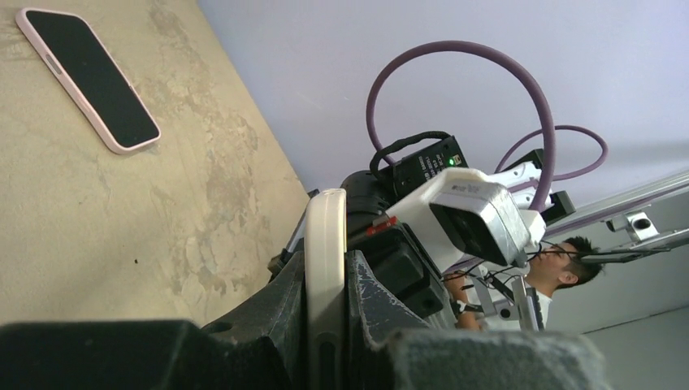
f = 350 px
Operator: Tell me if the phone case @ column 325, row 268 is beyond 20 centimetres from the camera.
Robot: No.
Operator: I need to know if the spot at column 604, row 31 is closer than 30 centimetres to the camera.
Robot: No.
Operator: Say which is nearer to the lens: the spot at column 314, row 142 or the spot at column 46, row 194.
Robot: The spot at column 46, row 194.
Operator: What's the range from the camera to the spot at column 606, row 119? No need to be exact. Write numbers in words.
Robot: Seventy centimetres.
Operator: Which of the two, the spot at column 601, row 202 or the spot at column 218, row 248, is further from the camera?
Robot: The spot at column 601, row 202.
